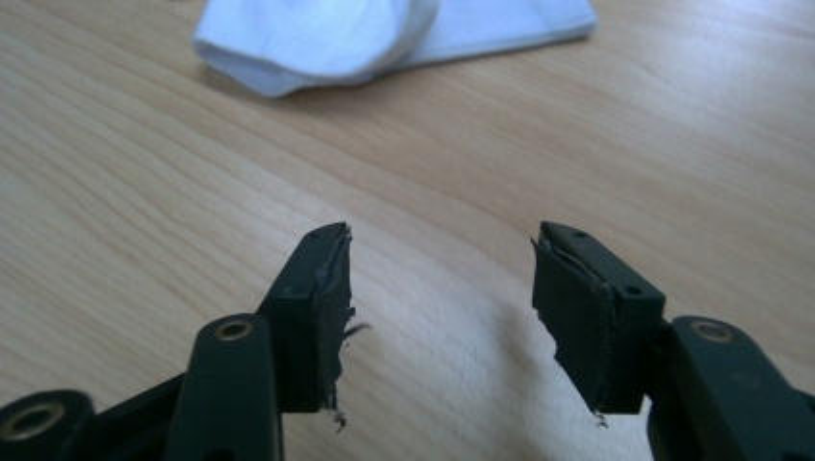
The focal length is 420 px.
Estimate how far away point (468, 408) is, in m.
0.12
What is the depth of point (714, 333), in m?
0.07
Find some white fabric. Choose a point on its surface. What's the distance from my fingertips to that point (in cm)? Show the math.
Where the fingertips would meet: pixel (439, 254), depth ≈ 11.2 cm
White fabric: pixel (289, 45), depth ≈ 17.0 cm
Ahead = object depth - fingertip depth = 17.0 - 11.2 = 5.8 cm
Right of the fingertips ≈ -5.7 cm
Down from the fingertips ≈ -8.2 cm
Total distance = √(ahead² + right² + down²) = √(5.8² + (-5.7)² + (-8.2)²) = 11.5 cm
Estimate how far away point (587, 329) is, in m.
0.08
